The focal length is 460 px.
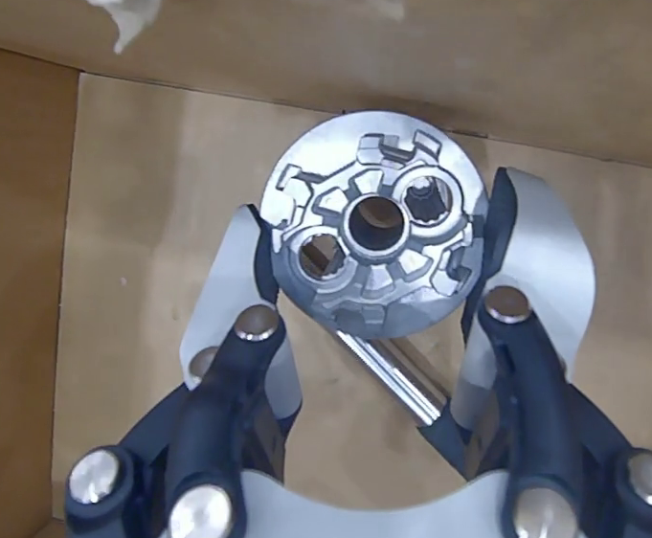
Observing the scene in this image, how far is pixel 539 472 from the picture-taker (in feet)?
0.205

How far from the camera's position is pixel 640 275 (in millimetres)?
166

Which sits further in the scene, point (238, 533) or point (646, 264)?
point (646, 264)

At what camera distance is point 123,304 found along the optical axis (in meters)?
0.219

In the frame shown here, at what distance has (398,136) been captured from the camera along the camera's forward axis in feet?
0.359

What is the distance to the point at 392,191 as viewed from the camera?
112 millimetres

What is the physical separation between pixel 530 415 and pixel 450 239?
0.165 feet

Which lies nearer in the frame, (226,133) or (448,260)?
(448,260)

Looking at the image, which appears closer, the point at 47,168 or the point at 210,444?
the point at 210,444

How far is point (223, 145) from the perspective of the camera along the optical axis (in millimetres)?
190

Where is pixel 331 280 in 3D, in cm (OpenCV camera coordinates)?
(0.1, 0.4, 11.7)

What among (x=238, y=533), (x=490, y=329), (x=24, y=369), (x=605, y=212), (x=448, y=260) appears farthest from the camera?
(x=24, y=369)

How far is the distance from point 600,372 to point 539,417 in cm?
13.8

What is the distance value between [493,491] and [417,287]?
56 millimetres

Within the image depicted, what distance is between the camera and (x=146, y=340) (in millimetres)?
221

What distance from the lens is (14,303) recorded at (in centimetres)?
20.0

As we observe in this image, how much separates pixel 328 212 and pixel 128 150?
0.123 meters

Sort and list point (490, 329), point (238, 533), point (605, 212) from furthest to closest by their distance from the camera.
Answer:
point (605, 212), point (490, 329), point (238, 533)

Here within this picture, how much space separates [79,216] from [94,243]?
0.013m

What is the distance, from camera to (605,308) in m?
0.172

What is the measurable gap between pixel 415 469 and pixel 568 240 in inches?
5.87

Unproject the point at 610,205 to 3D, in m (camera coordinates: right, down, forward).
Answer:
(0.108, -0.020, 0.162)

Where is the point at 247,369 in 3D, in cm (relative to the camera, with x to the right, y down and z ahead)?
(-1.3, 1.7, 8.5)
